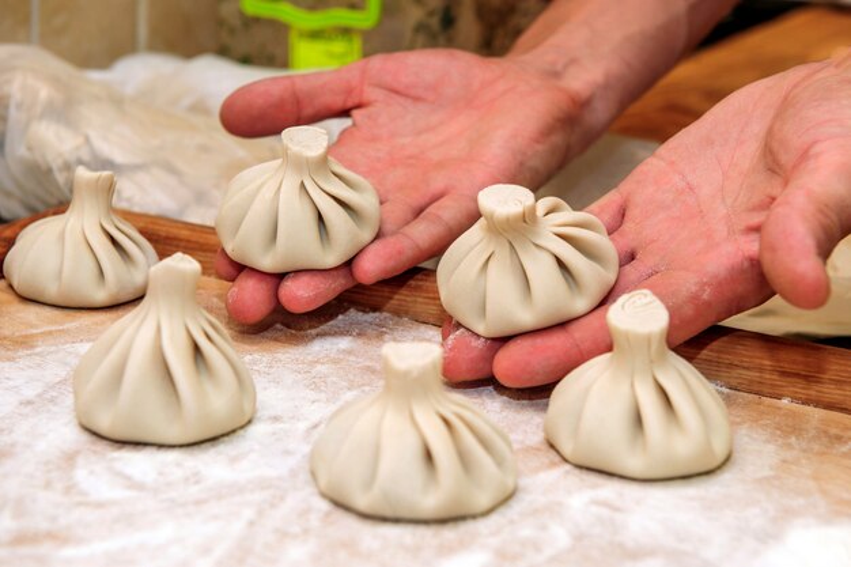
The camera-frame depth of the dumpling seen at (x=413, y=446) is 58.8 centimetres.
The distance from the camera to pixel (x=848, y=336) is 78.1 centimetres.
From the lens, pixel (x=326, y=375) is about 68.5 centimetres away.
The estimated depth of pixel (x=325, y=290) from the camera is 72.0 centimetres.
